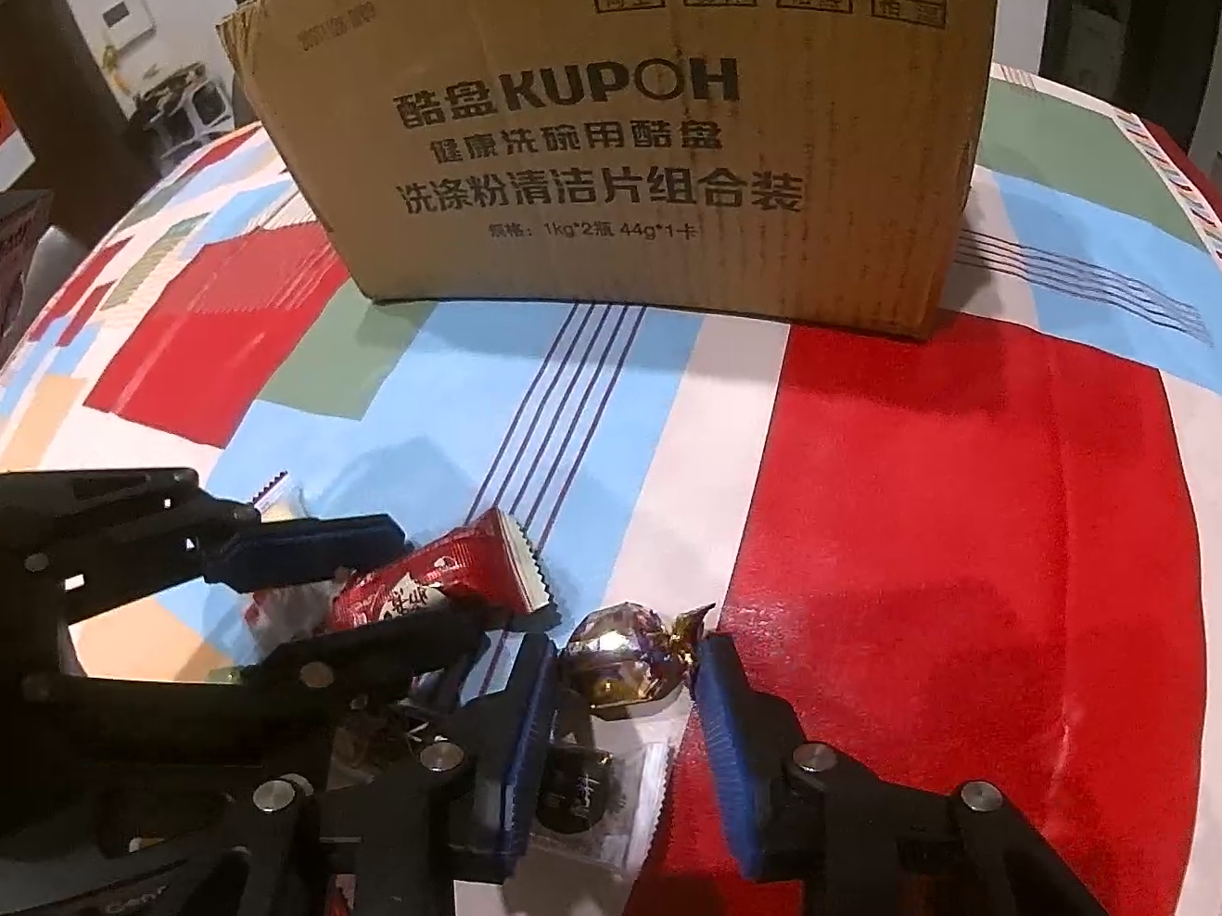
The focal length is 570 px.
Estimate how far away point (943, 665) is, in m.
0.122
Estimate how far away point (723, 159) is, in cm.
13.3
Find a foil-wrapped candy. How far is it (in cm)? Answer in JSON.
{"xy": [619, 657], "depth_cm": 12.0}
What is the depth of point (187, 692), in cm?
7.6
